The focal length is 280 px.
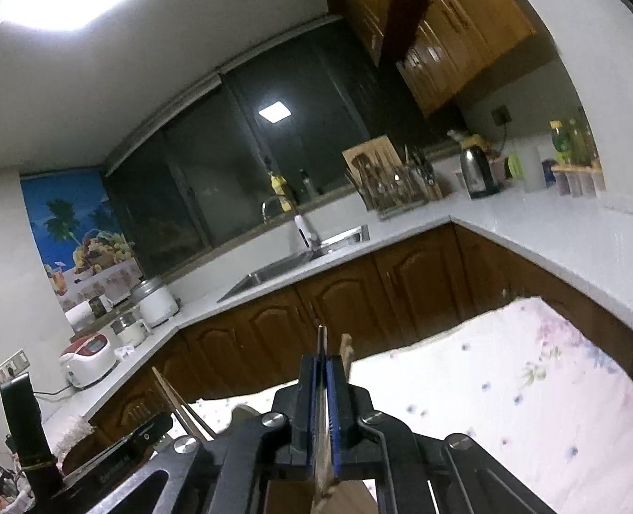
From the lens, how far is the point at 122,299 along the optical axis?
1.64 meters

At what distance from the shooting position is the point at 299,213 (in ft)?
5.18

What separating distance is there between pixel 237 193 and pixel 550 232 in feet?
5.45

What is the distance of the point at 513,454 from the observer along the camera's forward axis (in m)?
0.17

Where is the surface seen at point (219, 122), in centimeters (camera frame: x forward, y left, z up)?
(165.4, 63.7, 91.3)

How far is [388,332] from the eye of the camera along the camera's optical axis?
1.12 meters

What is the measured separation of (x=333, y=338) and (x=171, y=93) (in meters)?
1.90

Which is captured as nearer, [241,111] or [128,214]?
[241,111]

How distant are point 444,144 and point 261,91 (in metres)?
1.18

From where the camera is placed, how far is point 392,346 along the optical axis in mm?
1134

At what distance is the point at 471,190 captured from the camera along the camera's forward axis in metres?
1.03

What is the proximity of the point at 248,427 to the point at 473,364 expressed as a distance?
35.7 cm

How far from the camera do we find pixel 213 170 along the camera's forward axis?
172.4cm

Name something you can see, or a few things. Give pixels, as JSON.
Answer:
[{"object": "slim flat metal utensil", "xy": [321, 342]}]

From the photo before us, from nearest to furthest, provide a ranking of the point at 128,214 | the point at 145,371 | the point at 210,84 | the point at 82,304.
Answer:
the point at 145,371 → the point at 82,304 → the point at 210,84 → the point at 128,214

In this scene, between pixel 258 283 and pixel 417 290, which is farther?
pixel 258 283

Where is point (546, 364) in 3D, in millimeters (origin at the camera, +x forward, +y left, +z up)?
(244, -287, -122)

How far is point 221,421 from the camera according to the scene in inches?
16.97
